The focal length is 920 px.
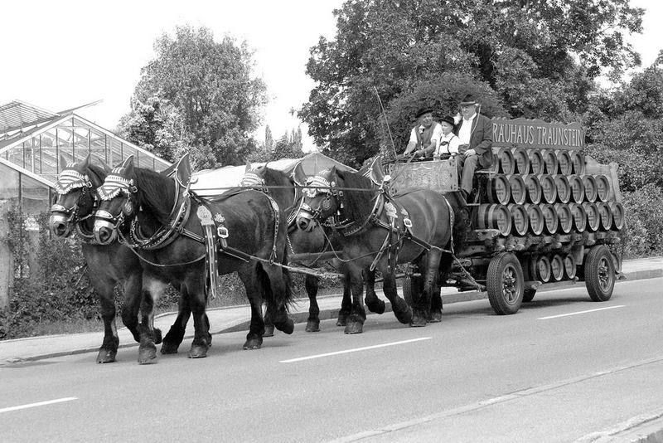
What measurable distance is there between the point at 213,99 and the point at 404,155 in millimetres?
54948

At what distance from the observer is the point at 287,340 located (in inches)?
492

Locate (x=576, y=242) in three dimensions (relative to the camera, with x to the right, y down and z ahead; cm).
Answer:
(427, 37, 1611)

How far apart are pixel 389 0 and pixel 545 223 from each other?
1065 inches

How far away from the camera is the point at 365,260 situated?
12.9 metres

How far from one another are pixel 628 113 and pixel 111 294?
32430mm

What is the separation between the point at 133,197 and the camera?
33.5 ft

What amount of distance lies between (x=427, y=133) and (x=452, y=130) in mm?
438

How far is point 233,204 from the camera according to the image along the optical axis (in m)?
11.8

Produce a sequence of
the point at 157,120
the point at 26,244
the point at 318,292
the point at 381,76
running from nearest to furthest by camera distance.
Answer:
the point at 26,244
the point at 318,292
the point at 381,76
the point at 157,120

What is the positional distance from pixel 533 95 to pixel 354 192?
25717 millimetres

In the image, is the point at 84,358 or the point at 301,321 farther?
the point at 301,321

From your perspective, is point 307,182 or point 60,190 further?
point 307,182

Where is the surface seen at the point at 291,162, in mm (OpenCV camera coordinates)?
(-958, -1412, 22016)

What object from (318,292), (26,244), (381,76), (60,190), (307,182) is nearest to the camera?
(60,190)

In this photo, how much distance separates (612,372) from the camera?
8.71 m

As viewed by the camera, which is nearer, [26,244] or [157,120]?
[26,244]

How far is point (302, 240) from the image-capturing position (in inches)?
550

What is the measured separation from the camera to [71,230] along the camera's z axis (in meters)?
10.1

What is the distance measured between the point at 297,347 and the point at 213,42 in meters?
61.1

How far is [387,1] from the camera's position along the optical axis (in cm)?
4066

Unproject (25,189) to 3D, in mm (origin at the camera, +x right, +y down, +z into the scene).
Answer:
(-6609, -689, 19938)

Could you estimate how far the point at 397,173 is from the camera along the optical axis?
49.6 feet
